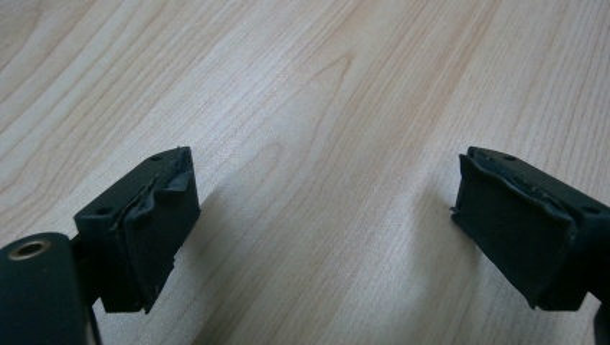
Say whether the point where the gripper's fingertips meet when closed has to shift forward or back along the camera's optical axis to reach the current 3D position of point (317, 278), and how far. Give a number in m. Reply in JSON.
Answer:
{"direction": "back", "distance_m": 0.020}

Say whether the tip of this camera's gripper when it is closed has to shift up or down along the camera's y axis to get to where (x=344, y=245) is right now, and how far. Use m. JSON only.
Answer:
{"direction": "down", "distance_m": 0.020}

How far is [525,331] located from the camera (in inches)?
3.37

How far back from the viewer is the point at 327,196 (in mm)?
102

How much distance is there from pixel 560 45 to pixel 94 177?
0.19 m

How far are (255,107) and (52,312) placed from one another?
0.09 meters

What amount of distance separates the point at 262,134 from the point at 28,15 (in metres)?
0.12

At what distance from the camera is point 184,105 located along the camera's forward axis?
116 mm

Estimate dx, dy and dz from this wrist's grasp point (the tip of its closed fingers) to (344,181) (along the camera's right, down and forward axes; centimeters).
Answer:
(0.3, 0.1, -0.8)

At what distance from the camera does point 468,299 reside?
0.09m

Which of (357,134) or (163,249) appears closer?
(163,249)

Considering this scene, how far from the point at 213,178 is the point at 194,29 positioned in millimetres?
70

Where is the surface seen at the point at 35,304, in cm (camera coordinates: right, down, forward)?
(-4.1, 2.0, 4.7)

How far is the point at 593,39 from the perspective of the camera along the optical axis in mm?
130

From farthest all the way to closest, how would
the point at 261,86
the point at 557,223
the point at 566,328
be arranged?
the point at 261,86 > the point at 566,328 > the point at 557,223

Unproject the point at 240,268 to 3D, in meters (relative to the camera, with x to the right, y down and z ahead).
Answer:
(-0.019, 0.028, 0.092)

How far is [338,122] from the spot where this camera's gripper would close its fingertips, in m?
0.02

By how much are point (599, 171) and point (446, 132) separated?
0.169 ft

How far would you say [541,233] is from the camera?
0.211ft

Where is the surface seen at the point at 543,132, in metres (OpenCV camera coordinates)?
(0.086, -0.014, 0.112)

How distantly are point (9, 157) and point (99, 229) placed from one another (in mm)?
81

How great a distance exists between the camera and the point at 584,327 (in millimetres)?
84

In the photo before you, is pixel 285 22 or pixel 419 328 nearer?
pixel 419 328

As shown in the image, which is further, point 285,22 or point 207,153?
point 285,22

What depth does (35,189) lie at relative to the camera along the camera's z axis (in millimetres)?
102

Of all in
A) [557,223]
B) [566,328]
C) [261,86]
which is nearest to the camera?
[557,223]

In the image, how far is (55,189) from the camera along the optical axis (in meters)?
0.10
